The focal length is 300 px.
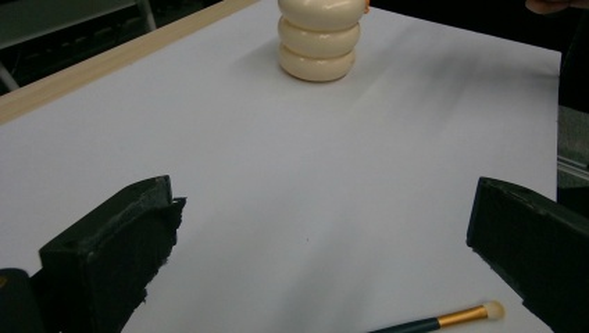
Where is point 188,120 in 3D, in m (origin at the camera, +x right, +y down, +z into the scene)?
(-0.117, -0.051, 0.330)

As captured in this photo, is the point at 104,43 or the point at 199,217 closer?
the point at 199,217

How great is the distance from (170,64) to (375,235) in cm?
34.5

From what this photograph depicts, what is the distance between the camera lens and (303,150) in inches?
12.03

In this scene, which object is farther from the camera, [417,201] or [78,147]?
[78,147]

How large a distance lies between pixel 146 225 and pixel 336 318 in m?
0.167

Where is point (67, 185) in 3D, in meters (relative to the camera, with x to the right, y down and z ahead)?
(-0.200, 0.016, 0.263)

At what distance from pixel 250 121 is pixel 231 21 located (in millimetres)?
269

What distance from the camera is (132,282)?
2.67 inches

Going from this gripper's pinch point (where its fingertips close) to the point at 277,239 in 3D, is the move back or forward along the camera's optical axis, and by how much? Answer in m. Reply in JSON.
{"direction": "forward", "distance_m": 0.124}

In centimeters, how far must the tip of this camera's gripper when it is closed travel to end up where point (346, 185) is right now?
16.8

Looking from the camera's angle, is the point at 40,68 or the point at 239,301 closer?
the point at 239,301

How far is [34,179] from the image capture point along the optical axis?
0.265 m

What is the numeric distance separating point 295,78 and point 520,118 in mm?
276

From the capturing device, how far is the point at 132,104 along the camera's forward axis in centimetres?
34.5

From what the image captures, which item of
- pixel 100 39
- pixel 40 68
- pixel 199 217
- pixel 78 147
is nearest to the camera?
pixel 199 217

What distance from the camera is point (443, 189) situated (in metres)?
0.279

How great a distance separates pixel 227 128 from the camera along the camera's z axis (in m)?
0.324

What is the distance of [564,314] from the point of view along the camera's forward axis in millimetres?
65

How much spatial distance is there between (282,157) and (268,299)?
0.444 ft

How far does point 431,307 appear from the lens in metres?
0.207

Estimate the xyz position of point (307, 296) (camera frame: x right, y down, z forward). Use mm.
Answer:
(9, 90, 209)

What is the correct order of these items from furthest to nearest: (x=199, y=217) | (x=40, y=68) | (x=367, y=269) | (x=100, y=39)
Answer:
(x=100, y=39) > (x=40, y=68) > (x=199, y=217) > (x=367, y=269)

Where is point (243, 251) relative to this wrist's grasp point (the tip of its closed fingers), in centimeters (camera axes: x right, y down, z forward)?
(-4.8, 5.7, 11.5)

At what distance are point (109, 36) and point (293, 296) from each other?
7.303 feet

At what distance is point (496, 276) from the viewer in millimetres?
224

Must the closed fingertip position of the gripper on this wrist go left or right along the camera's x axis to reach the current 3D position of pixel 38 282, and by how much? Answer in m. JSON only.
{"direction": "left", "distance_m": 0.057}
